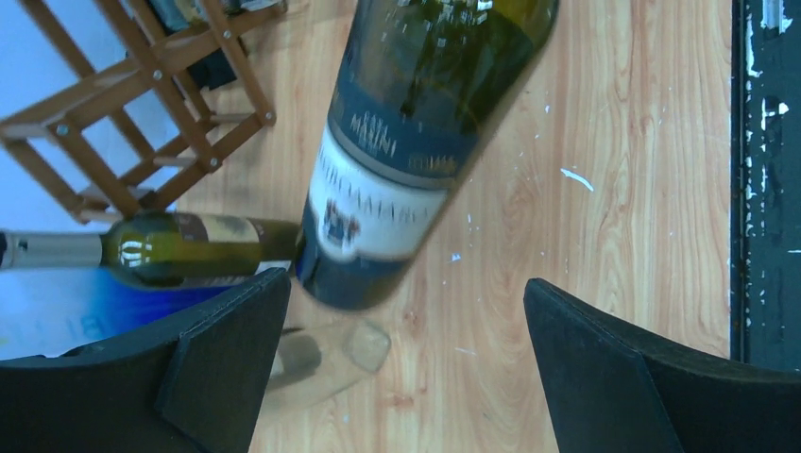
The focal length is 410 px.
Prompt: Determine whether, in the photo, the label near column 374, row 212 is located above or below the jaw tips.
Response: Above

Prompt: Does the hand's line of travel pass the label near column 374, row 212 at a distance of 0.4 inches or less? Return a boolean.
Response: False

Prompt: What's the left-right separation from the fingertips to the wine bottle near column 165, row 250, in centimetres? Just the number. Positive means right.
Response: -21.1

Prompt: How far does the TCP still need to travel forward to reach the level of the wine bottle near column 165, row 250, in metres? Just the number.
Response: 0.126

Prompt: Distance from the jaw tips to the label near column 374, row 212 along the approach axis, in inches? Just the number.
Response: 2.0

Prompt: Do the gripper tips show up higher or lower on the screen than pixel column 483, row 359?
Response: Higher

